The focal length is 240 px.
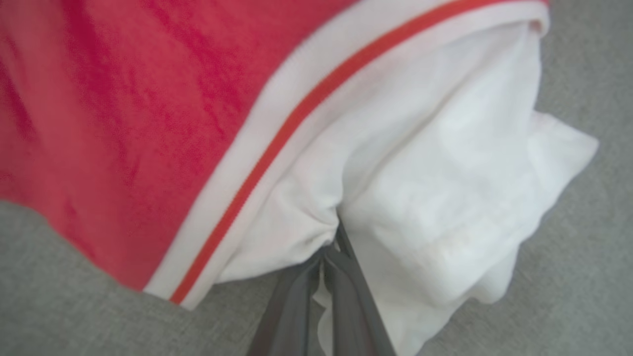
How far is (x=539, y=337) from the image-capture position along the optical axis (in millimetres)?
104

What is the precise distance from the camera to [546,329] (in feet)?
0.342

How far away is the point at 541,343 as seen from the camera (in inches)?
4.11
